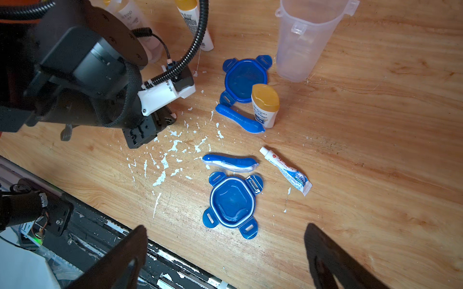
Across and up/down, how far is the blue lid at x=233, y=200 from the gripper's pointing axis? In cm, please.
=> 1.1 centimetres right and 14.2 centimetres down.
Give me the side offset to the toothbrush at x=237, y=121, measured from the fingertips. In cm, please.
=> 1.9 centimetres right.
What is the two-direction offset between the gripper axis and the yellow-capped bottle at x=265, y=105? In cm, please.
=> 4.7 centimetres right and 3.5 centimetres up.
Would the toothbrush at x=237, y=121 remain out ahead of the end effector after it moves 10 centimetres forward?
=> Yes.
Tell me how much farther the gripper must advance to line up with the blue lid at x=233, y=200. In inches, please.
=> Approx. 6.5 inches.
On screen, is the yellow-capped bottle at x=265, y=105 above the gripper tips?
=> Yes.
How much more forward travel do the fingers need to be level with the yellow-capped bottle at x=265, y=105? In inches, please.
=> Approx. 5.4 inches.
